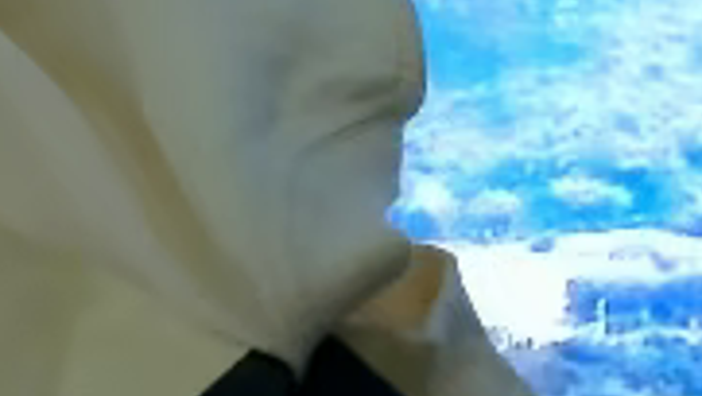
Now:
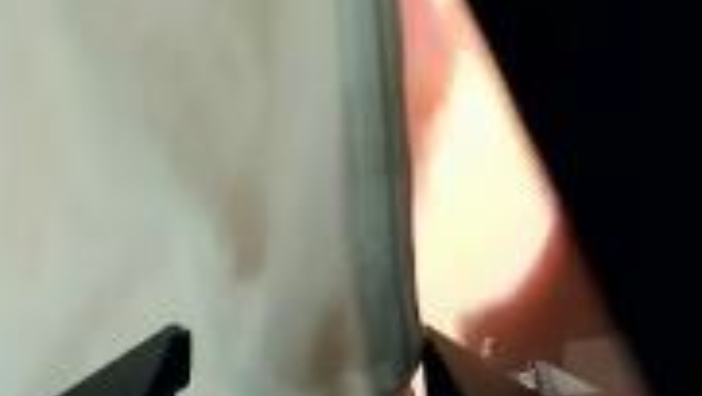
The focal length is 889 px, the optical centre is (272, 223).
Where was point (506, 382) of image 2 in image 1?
on the gripper
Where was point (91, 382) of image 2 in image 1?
on the gripper
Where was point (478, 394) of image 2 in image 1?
on the gripper
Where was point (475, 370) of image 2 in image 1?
on the gripper
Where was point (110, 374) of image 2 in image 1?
on the gripper
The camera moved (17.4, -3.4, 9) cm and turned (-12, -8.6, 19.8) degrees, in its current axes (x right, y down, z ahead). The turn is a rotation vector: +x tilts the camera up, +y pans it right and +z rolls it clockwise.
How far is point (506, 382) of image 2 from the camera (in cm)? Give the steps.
Match in image 1: it moves with the camera, so can't triangulate
Estimated depth ≈ 13.9 cm
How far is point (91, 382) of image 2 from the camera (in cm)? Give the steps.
Match in image 1: it moves with the camera, so can't triangulate
Estimated depth ≈ 13.7 cm
